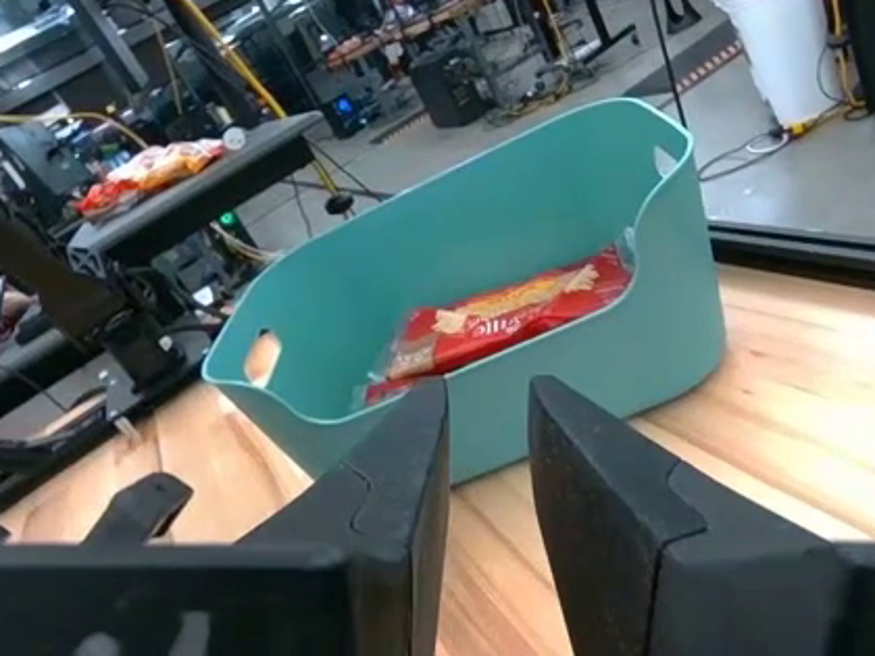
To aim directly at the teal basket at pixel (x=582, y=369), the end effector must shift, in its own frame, down.
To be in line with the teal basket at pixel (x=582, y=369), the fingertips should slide 0.064 m to the right.
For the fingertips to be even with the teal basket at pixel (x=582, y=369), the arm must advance 0.202 m.
